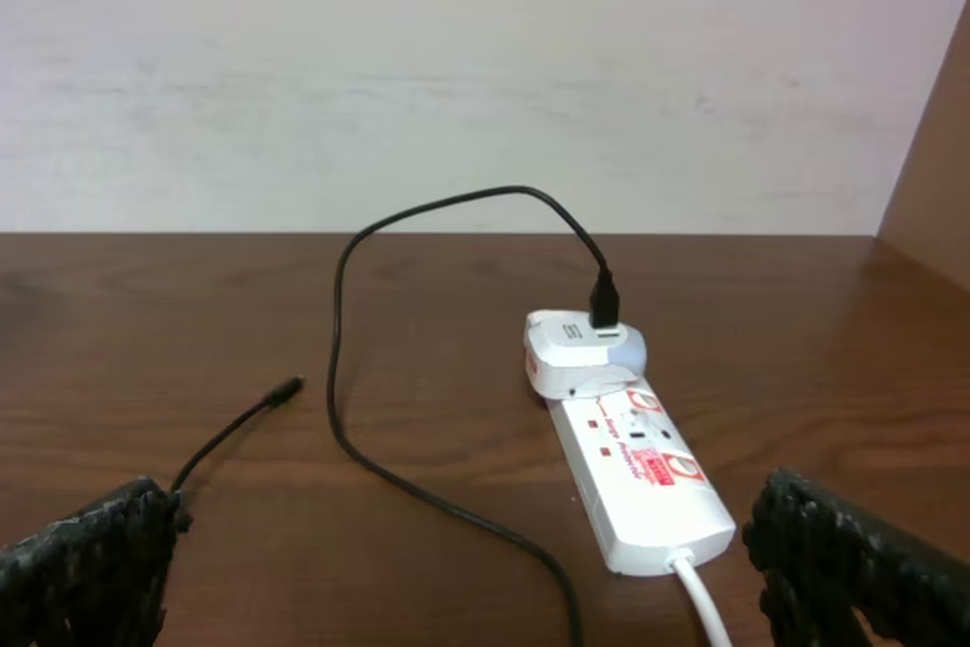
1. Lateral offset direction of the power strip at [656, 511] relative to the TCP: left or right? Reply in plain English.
In this image, the power strip at [656, 511] sits on the gripper's right.
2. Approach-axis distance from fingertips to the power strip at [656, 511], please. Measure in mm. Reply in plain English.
Depth-wise, along the approach, the power strip at [656, 511] lies in front of the fingers by 141 mm.
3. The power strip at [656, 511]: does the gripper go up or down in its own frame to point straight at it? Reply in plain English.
To aim directly at the power strip at [656, 511], the end effector must shift, in its own frame, down.
